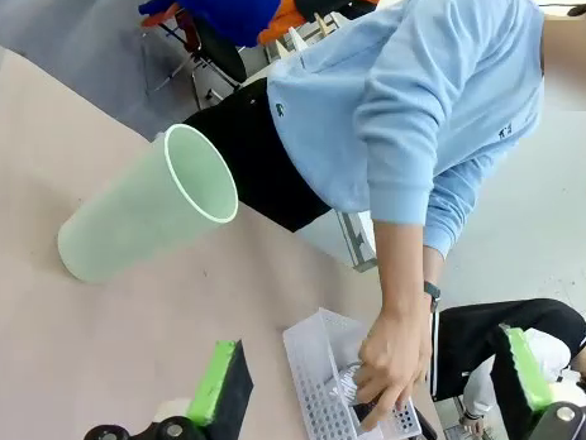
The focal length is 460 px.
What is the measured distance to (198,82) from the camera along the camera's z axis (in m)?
2.849

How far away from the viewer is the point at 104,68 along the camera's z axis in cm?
200.1

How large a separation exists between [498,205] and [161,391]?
3741mm

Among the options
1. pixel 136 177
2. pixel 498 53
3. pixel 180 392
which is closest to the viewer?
pixel 136 177

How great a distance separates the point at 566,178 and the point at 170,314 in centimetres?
378.2

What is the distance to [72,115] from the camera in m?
0.477

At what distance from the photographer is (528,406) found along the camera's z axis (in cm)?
9.9

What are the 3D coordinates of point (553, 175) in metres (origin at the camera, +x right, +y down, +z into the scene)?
(2.150, -0.380, 3.346)

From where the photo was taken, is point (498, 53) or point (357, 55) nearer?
point (498, 53)

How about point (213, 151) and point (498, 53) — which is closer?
point (213, 151)

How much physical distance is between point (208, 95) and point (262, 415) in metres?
2.632

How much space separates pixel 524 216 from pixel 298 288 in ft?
11.145

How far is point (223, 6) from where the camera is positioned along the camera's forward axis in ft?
7.617

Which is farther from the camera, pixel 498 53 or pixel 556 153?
pixel 556 153

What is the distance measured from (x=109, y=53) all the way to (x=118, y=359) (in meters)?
2.099

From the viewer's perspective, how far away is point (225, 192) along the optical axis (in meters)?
0.391

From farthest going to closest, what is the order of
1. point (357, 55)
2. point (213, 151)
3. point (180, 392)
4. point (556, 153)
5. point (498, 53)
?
point (556, 153) → point (357, 55) → point (498, 53) → point (180, 392) → point (213, 151)

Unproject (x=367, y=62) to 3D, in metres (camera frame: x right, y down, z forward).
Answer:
(0.121, -0.264, 0.726)

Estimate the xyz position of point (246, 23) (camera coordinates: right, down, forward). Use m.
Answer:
(-0.287, -1.117, 2.442)

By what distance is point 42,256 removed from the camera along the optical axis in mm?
366

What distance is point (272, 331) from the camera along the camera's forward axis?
652 mm

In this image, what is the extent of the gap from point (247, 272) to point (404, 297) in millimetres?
236

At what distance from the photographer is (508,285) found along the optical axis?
3415 millimetres
